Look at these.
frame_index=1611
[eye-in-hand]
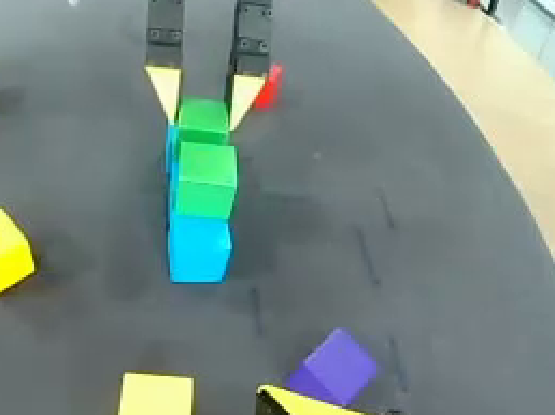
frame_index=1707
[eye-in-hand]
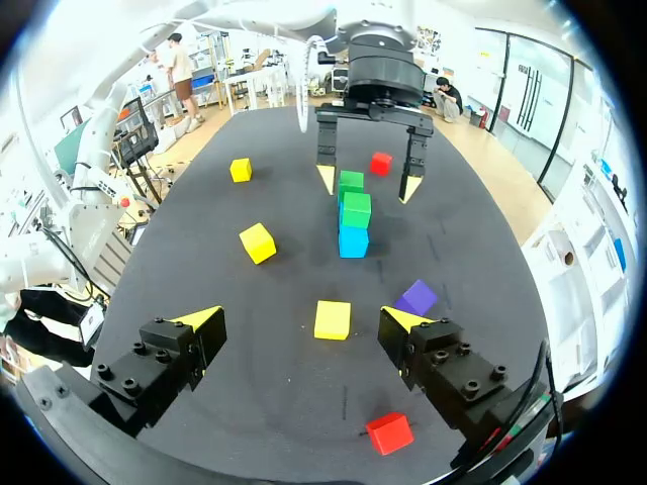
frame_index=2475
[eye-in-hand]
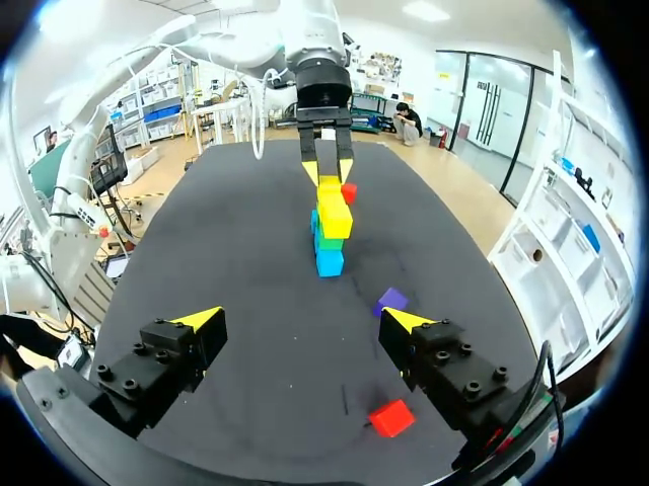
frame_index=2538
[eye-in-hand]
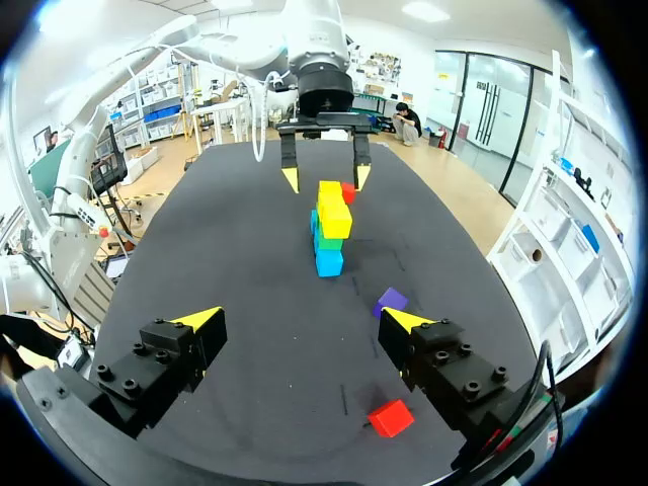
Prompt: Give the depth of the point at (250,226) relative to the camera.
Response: Depth: 36.2 centimeters.

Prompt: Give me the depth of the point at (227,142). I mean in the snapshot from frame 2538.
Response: Its depth is about 273.9 centimeters.

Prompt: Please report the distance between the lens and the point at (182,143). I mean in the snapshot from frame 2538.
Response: 307.2 centimeters, roughly.

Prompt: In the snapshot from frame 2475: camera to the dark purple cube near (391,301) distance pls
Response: Maybe 23.0 centimeters.

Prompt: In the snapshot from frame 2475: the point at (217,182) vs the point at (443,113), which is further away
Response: Probably the point at (443,113).

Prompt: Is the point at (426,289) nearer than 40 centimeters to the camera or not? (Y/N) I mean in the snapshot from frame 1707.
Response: Y

